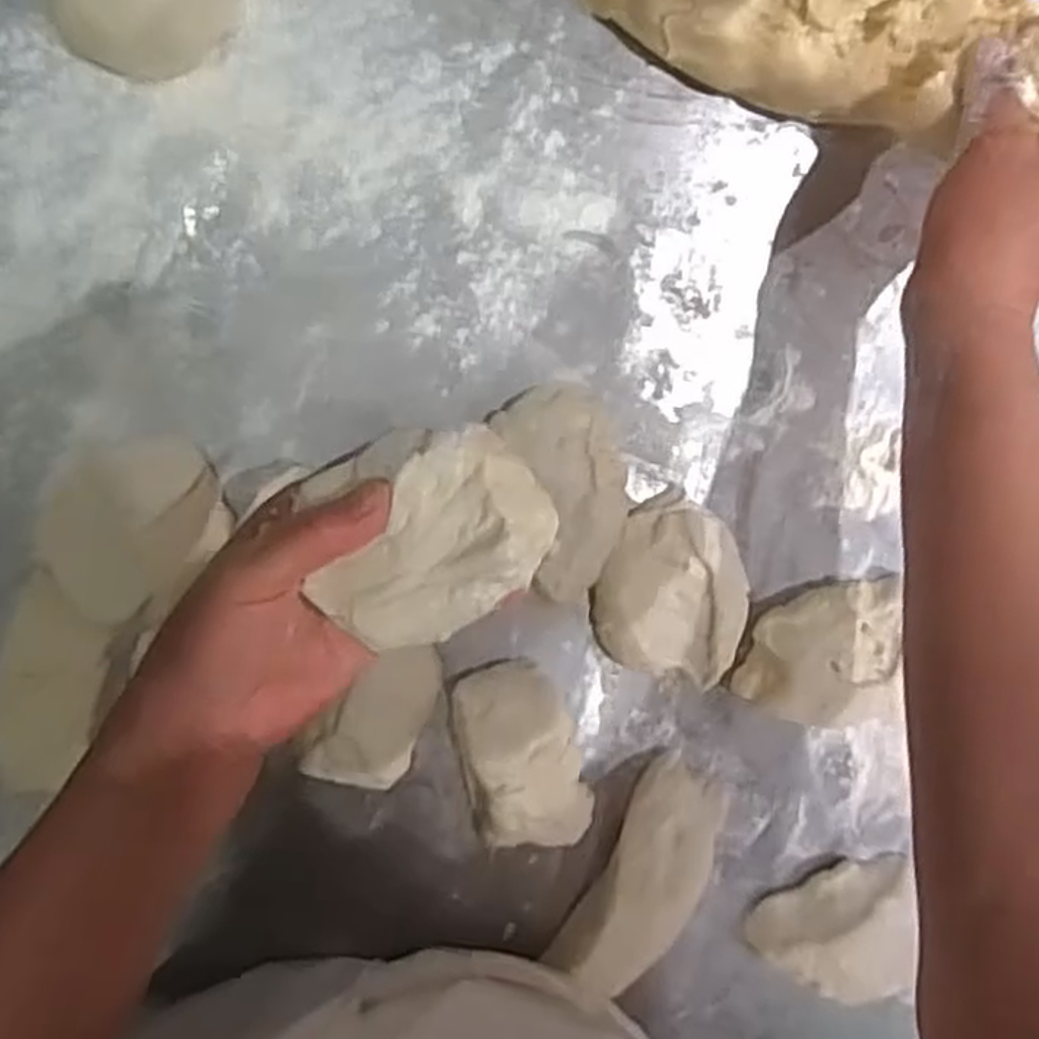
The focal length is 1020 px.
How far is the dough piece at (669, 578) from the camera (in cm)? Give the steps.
Edges: (669, 493), (669, 680)
Actual size: about 10.0 cm
Size in the image = 680 - 493 = 187 px
Depth = focal length * actual size / size in the image = 1020 * 10.0 / 187 = 54.5 cm
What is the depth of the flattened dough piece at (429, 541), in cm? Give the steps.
Edges: (518, 455), (368, 648)
Actual size: about 9.1 cm
Size in the image = sqrt((518 - 368)^2 + (648 - 455)^2) = 244 px
Depth = focal length * actual size / size in the image = 1020 * 9.1 / 244 = 38.0 cm
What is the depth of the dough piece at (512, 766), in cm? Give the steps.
Edges: (495, 662), (546, 849)
Actual size: about 10.7 cm
Size in the image = sqrt((546 - 495)^2 + (849 - 662)^2) = 194 px
Depth = focal length * actual size / size in the image = 1020 * 10.7 / 194 = 56.3 cm
